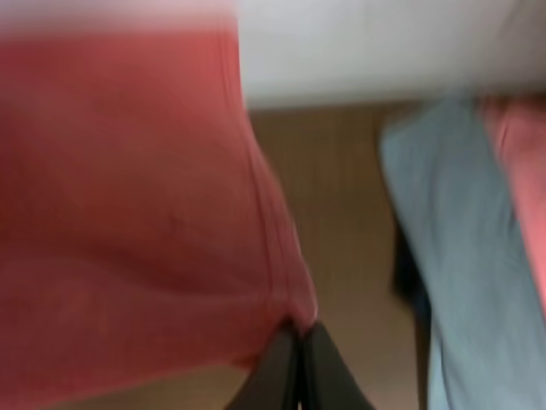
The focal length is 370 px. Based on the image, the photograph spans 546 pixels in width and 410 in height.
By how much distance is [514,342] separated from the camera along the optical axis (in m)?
0.406

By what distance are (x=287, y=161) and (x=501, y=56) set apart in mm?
351

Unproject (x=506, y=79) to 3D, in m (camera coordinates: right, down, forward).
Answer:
(0.375, -0.201, 0.562)

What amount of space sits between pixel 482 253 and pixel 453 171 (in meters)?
0.114

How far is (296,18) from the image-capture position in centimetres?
44.5

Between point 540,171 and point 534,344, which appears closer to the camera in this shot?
point 534,344

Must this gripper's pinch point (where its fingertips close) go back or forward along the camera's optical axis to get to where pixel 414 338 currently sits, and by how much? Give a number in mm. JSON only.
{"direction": "forward", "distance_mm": 360}

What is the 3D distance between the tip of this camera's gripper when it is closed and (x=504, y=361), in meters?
0.425

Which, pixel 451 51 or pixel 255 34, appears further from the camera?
pixel 451 51

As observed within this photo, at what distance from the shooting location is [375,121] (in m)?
0.552

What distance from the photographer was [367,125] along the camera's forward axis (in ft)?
1.803

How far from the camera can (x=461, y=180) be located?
0.471m

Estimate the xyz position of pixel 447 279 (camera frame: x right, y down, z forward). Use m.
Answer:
(0.209, 0.089, 0.427)

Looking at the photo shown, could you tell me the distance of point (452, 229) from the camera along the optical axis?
44.6cm

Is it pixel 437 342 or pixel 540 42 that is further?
pixel 540 42

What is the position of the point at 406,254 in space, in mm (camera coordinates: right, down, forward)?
(177, 65, 477)

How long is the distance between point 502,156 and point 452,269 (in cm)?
18.6

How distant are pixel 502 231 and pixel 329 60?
32.4 cm

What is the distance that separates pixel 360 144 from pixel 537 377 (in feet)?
1.190

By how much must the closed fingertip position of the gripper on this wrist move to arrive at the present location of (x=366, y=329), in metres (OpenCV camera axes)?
(0.113, 0.123, 0.365)

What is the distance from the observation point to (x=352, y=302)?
471 mm

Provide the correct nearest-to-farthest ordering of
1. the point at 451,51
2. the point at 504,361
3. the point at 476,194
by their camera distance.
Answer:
the point at 504,361 → the point at 476,194 → the point at 451,51

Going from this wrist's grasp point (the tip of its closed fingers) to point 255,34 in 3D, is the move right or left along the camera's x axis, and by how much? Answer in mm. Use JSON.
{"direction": "left", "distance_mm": 28}

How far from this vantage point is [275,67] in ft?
1.722

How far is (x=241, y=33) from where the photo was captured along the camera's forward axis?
1.519 ft

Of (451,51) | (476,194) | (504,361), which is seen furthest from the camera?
(451,51)

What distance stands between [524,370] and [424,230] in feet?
0.624
